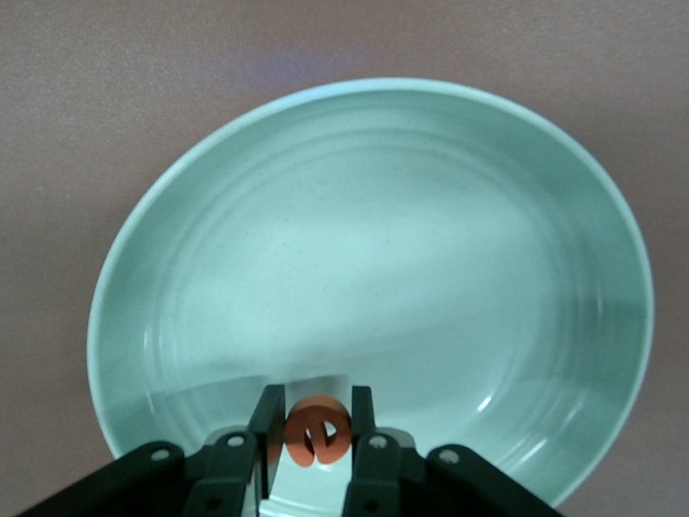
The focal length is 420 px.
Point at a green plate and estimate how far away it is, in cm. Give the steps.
Pixel: (377, 248)
Edges: (109, 250), (653, 311)
Size in the image = sqrt((653 - 109)**2 + (311 - 250)**2) = 547 px
Physical size ~ 18.3 cm
Distance = focal length * physical size / size in the image = 420 * 18.3 / 547 = 14.1 cm
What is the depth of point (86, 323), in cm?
15.9
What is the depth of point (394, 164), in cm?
14.3
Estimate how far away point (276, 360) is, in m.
0.165
